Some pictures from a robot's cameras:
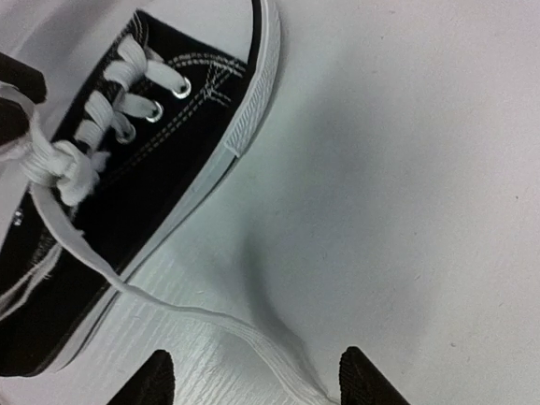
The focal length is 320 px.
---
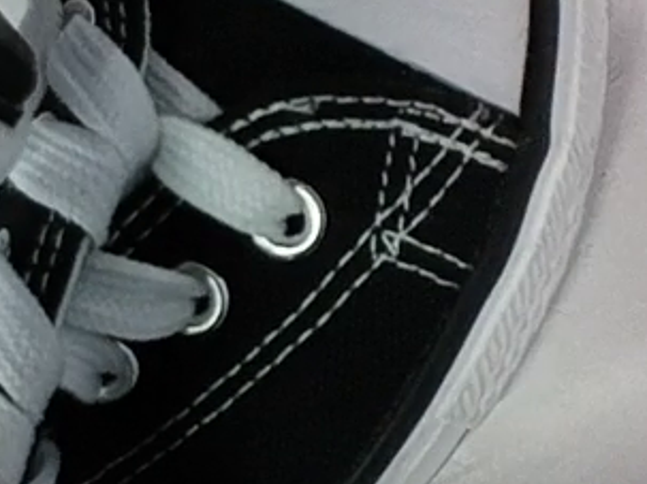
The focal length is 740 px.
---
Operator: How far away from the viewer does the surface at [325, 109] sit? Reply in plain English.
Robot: Depth: 4 inches.
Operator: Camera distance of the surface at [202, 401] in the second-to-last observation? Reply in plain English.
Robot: Its depth is about 6 inches.
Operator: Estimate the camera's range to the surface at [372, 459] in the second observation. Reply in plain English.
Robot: It's roughly 3 inches from the lens.
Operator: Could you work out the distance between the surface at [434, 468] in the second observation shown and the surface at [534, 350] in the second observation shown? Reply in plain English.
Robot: Just about 1 inch.
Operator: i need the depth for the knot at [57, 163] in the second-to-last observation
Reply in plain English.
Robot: About 4 inches.
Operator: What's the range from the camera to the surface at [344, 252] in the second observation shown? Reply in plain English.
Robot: 4 inches from the camera.
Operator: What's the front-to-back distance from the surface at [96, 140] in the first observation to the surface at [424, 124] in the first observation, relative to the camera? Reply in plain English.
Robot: Estimated 2 inches.
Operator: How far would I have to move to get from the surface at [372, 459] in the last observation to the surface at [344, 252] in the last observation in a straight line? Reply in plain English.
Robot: Looks like 1 inch.
